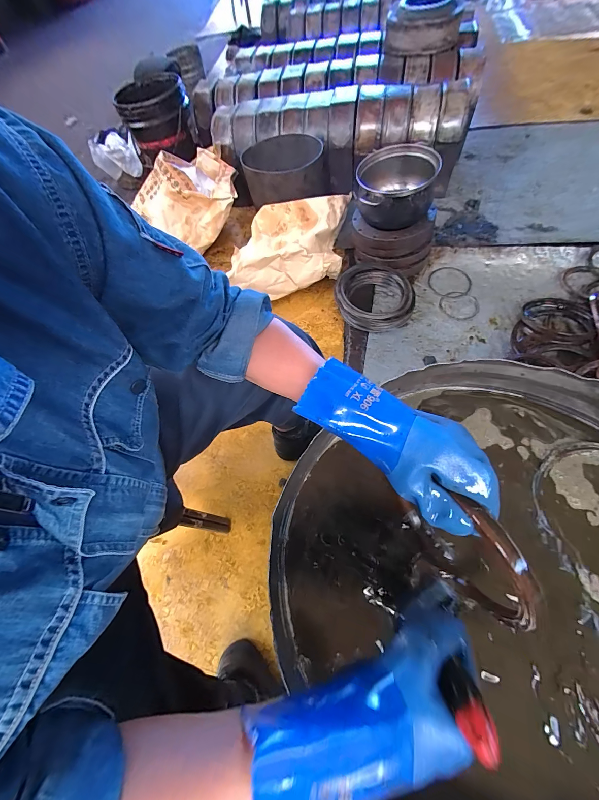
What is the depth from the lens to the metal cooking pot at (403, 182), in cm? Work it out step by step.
Edge pixels: (354, 175), (438, 175)
Physical size across the view ≈ 23.4 cm
Apparent size = 438 - 354 = 84 px
Focal length ≈ 310 px
Depth = focal length · physical size / apparent size = 310 · 23.4 / 84 = 86.4 cm
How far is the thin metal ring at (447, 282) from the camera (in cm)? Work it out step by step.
Edge pixels: (427, 282), (472, 282)
Physical size across the view ≈ 13.8 cm
Apparent size = 472 - 427 = 45 px
Depth = focal length · physical size / apparent size = 310 · 13.8 / 45 = 95.1 cm
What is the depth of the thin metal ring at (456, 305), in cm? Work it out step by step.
Edge pixels: (438, 306), (479, 306)
Physical size across the view ≈ 12.0 cm
Apparent size = 479 - 438 = 41 px
Depth = focal length · physical size / apparent size = 310 · 12.0 / 41 = 90.7 cm
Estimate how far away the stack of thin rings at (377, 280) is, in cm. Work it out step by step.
Edge pixels: (334, 298), (415, 298)
Physical size across the view ≈ 23.8 cm
Apparent size = 415 - 334 = 81 px
Depth = focal length · physical size / apparent size = 310 · 23.8 / 81 = 91.1 cm
